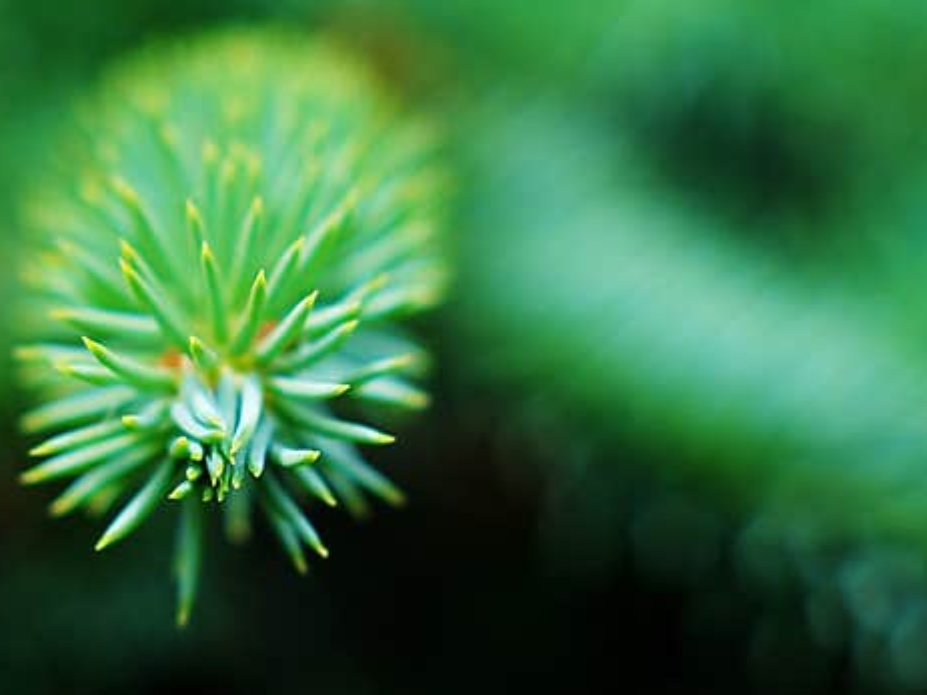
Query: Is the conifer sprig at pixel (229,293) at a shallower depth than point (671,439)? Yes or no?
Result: yes
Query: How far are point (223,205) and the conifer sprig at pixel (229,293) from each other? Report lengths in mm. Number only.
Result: 11
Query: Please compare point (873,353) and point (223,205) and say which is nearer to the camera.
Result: point (223,205)
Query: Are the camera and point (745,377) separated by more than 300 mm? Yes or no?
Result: no
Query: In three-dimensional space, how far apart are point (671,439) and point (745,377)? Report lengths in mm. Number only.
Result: 11
